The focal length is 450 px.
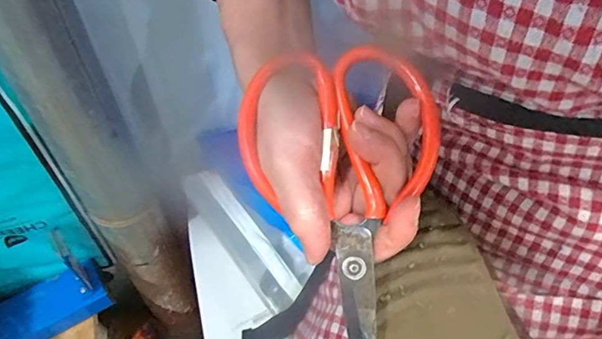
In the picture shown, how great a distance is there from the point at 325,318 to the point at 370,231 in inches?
5.00

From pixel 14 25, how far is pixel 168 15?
6.94 inches

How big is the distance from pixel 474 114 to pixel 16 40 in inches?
12.38

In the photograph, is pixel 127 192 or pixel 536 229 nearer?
pixel 536 229

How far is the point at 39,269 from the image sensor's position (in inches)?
20.76

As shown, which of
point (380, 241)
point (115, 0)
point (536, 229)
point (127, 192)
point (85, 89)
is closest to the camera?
point (380, 241)

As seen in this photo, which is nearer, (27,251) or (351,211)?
(351,211)

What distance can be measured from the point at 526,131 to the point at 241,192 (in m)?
0.34

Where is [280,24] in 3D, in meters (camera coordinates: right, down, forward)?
(-0.012, -0.085, 0.271)

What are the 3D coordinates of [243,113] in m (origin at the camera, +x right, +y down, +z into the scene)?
(-0.030, -0.029, 0.235)

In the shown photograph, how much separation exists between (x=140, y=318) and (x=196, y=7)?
550 mm

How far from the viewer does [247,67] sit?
0.866ft

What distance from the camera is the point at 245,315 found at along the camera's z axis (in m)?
0.50

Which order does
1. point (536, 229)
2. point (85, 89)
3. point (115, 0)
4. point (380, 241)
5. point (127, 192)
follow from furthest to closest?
point (127, 192) → point (115, 0) → point (85, 89) → point (536, 229) → point (380, 241)

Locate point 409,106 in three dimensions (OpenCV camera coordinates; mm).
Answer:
(56, -32, 234)

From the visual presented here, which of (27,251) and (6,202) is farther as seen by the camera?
(27,251)

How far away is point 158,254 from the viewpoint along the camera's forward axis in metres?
0.57

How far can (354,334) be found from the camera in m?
0.23

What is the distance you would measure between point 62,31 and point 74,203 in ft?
0.73

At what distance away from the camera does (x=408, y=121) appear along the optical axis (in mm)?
236

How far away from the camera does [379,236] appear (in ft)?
0.74

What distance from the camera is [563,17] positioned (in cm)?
15.1

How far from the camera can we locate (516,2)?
156 mm
